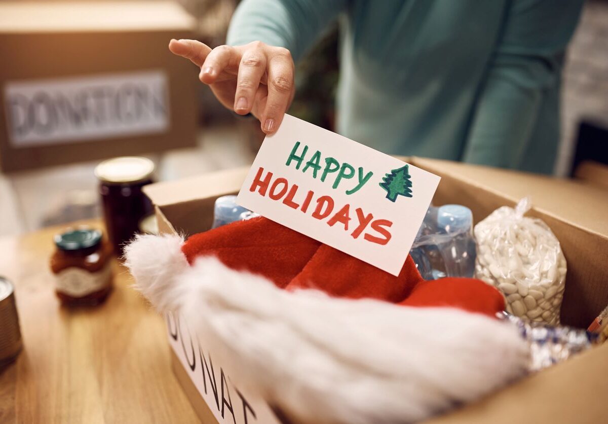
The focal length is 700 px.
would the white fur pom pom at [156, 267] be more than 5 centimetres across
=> yes
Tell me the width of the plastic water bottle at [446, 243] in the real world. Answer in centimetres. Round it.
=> 6 centimetres
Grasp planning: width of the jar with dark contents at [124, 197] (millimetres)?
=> 68 millimetres
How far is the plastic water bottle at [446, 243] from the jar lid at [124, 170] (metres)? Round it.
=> 0.45 metres
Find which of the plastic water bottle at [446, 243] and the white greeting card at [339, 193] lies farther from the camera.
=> the plastic water bottle
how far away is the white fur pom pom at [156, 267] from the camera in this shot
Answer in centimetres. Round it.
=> 56 centimetres
